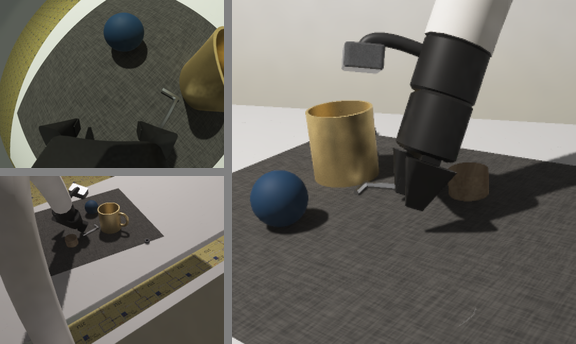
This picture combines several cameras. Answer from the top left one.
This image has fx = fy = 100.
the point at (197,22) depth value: 124 mm
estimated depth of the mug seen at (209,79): 53 mm
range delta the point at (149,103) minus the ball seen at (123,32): 25 mm
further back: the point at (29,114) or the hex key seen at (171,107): the point at (29,114)
